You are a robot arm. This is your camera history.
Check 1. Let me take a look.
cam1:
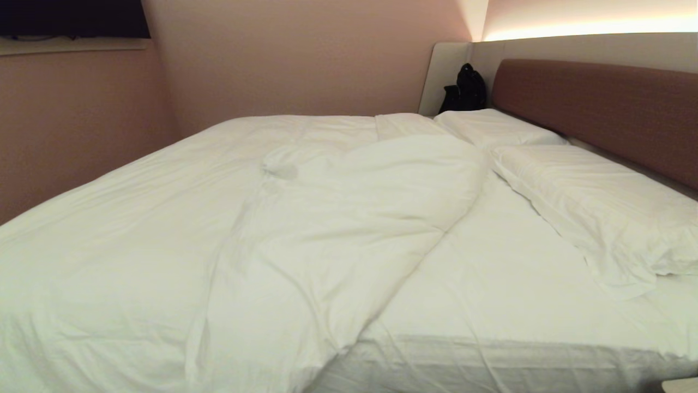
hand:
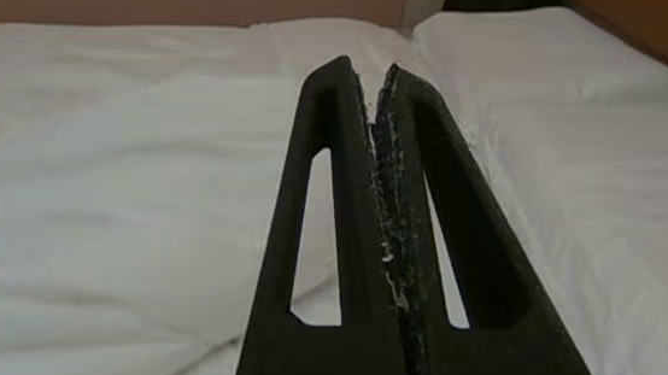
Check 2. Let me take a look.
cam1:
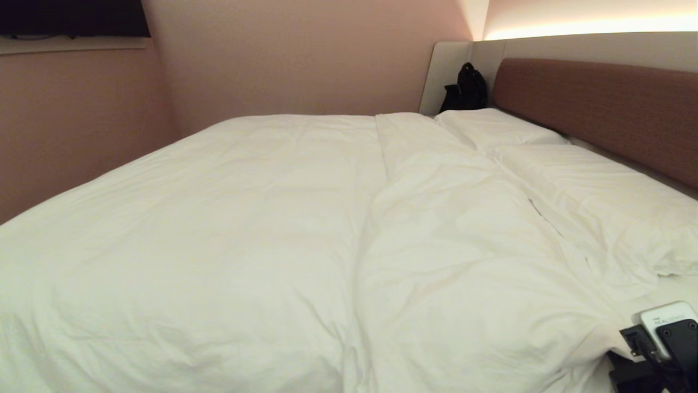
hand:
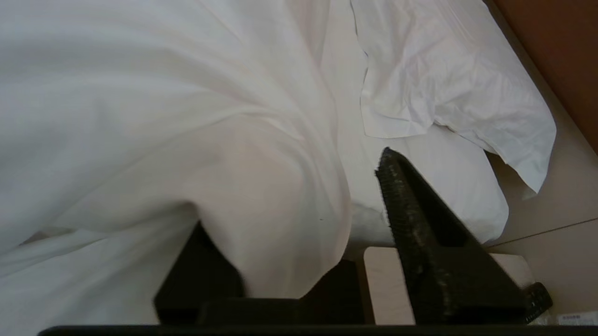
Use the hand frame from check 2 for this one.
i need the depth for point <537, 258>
0.65 m
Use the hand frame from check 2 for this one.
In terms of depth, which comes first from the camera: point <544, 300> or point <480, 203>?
point <480, 203>
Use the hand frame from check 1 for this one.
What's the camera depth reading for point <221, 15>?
2.74 m
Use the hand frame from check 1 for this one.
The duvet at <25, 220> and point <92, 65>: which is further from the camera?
point <92, 65>
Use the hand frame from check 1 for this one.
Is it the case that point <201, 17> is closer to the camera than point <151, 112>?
no
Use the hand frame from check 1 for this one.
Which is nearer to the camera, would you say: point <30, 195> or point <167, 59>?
point <30, 195>
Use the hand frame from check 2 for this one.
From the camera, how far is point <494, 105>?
0.49 m
